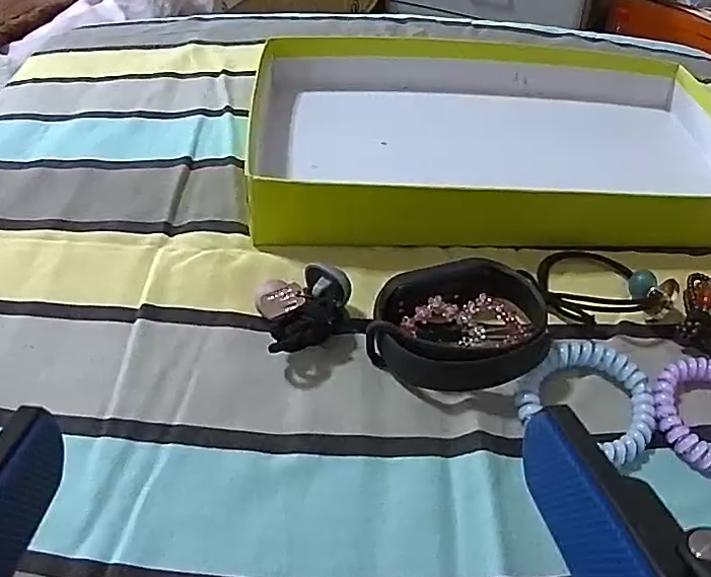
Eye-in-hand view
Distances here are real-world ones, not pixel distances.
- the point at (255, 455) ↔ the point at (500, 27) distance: 402 millimetres
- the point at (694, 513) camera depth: 183 millimetres
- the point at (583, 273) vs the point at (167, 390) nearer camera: the point at (167, 390)
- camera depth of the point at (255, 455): 194 millimetres
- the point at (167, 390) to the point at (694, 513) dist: 189 millimetres
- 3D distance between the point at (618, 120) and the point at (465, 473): 270 millimetres
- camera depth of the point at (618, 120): 363 millimetres
